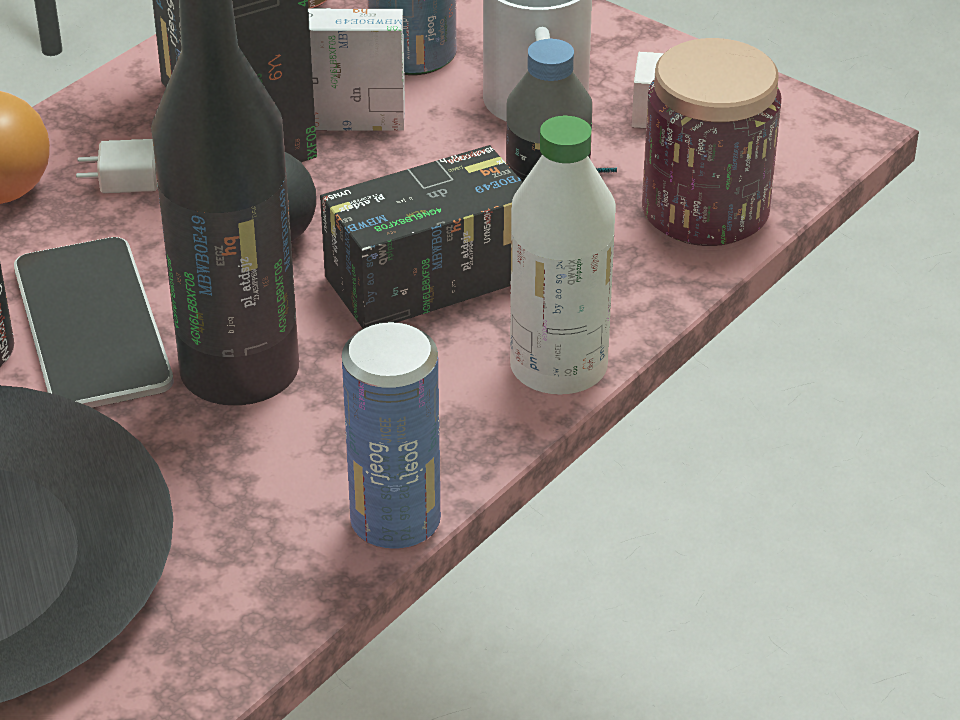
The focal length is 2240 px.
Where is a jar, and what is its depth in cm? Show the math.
Pixel: (711, 141)
Edges: (704, 245), (719, 38)
Size in pixels = √((719 − 704)² + (245 − 38)²) = 208 px
Physical size ≈ 13.8 cm
Distance from the camera = focal length × physical size ÷ size in pixels = 2240 × 13.8 ÷ 208 = 148.6 cm
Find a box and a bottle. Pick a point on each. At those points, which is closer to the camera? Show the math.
Box: at (358, 69), depth ≈ 158.6 cm
Bottle: at (561, 265), depth ≈ 133.7 cm
Compare the depths: 133.7 < 158.6
Closer to the camera: bottle
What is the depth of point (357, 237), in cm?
141.3
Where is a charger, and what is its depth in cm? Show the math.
Pixel: (123, 166)
Edges: (115, 140), (117, 192)
Size in pixels = √((117 − 115)² + (192 − 140)²) = 52 px
Physical size ≈ 3.8 cm
Distance from the camera = focal length × physical size ÷ size in pixels = 2240 × 3.8 ÷ 52 = 163.7 cm
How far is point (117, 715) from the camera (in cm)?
120.7
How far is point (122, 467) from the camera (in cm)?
133.1
